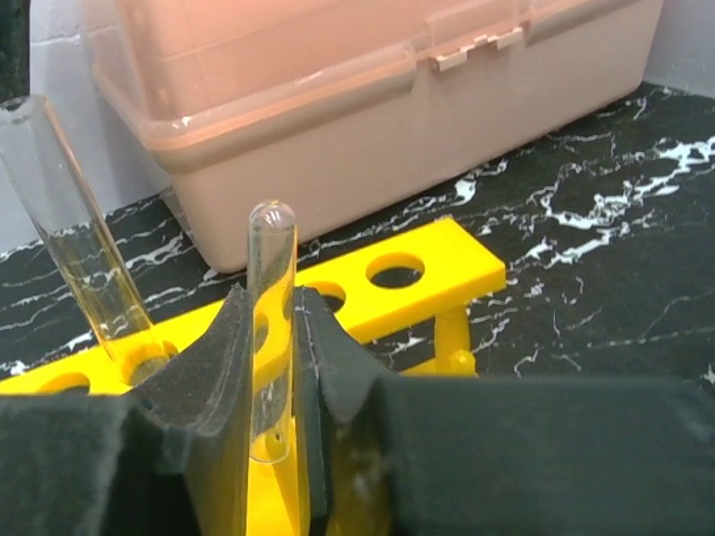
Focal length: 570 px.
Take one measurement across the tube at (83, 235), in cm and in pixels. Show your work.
Actual size ~ 1.7 cm
Edges: (50, 253), (105, 225)
Size in the image = sqrt((105 - 50)**2 + (253 - 225)**2) = 62 px
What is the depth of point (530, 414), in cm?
3.3
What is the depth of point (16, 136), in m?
0.139
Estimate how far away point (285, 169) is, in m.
0.349
